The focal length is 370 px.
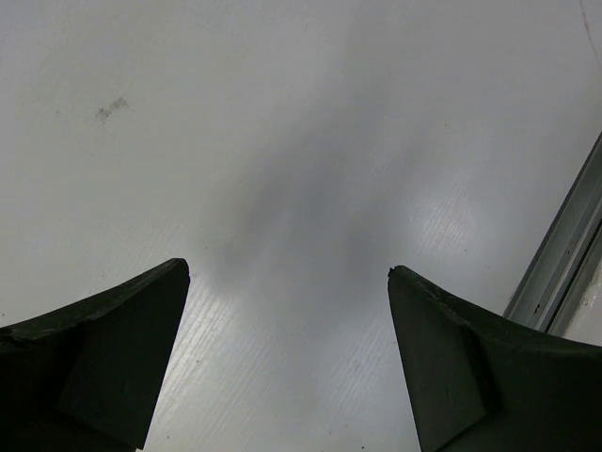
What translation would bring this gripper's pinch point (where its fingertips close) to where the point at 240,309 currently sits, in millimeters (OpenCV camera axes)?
(-44, 49, 157)

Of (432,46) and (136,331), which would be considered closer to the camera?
(136,331)

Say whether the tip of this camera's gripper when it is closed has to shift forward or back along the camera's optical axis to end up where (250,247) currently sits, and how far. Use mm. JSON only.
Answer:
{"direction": "forward", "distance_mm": 160}

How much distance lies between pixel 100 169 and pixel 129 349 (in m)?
0.24

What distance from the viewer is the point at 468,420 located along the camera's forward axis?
0.08 metres

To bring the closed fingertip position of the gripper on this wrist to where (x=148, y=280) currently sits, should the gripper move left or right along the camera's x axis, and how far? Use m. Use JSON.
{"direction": "left", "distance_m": 0.043}

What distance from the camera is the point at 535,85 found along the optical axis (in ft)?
1.15

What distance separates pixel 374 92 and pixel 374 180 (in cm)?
7.9

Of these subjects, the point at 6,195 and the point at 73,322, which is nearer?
the point at 73,322

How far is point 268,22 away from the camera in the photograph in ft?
1.05

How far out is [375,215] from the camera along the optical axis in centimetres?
32.4

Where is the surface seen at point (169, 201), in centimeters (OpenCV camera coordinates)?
(-10.8, -2.3, 30.3)

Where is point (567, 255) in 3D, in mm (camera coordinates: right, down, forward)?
(255, 25, 349)

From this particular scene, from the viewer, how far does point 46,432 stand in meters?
0.07

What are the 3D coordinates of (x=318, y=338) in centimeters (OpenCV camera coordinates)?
(1.5, 9.2, 31.3)

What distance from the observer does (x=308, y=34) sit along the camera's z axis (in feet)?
1.06

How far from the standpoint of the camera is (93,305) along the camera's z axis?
0.314 feet

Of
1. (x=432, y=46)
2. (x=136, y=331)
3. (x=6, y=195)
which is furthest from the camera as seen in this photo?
(x=432, y=46)

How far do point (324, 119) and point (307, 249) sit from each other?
11.4 centimetres

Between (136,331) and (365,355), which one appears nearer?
(136,331)

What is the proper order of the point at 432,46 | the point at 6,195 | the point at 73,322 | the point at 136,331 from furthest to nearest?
the point at 432,46
the point at 6,195
the point at 136,331
the point at 73,322

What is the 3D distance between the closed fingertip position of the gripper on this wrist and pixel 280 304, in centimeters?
16.8

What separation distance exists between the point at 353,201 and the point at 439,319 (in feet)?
0.77

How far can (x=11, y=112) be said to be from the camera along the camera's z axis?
29.1 centimetres

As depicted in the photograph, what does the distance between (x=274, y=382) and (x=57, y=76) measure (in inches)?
12.06

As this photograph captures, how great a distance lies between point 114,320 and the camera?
0.308ft

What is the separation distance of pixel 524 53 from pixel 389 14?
0.14 m
